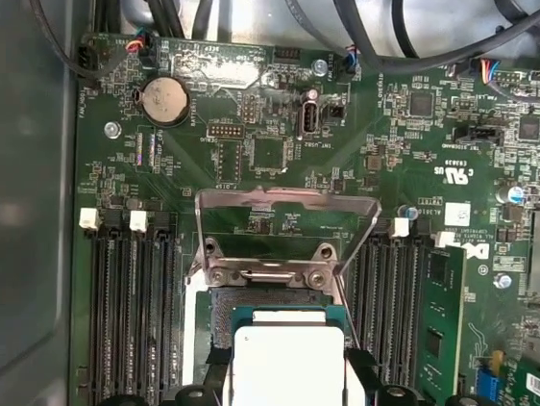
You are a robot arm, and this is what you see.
Pixel (271, 242) lies at roughly 0.184 meters from the camera.
Going straight from pixel (241, 60) to pixel (128, 32) covers 0.063 meters.
Pixel (22, 285) sits 0.138 meters from the camera.
Going straight from pixel (115, 271) to pixel (22, 285) covers 0.042 meters.
Going straight from pixel (283, 25) to pixel (271, 242) covers 0.112 meters.
